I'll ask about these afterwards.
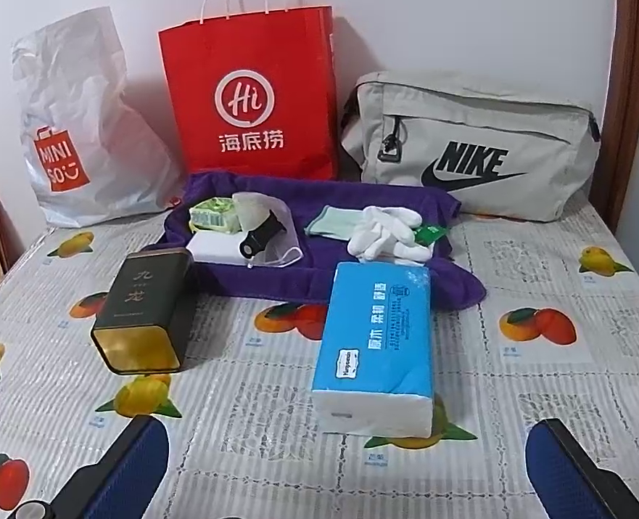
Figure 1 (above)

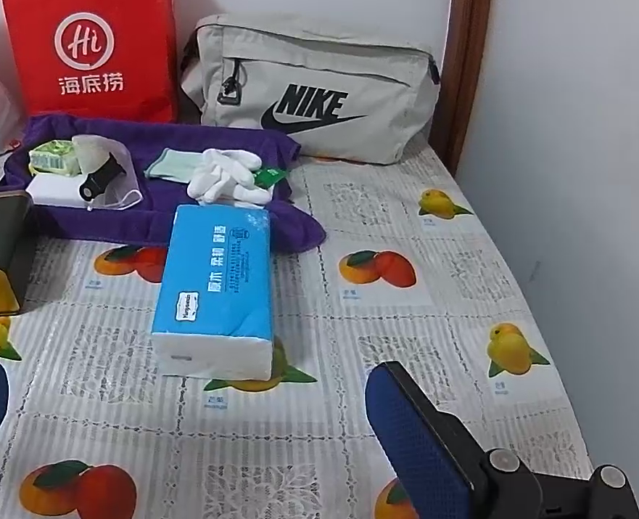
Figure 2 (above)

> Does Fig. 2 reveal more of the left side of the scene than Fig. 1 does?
no
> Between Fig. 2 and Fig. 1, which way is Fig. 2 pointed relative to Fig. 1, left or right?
right
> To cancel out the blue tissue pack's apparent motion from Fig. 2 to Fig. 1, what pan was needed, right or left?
right
